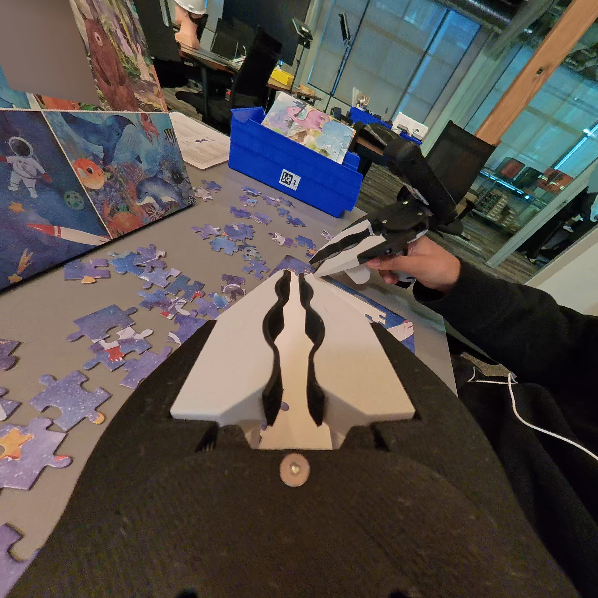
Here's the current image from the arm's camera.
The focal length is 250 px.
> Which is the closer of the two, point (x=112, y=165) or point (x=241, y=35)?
point (x=112, y=165)
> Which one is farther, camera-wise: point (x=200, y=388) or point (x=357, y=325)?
point (x=357, y=325)
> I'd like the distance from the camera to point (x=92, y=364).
179 millimeters
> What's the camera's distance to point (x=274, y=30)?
4290 millimeters
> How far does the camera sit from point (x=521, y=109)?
2025 millimeters
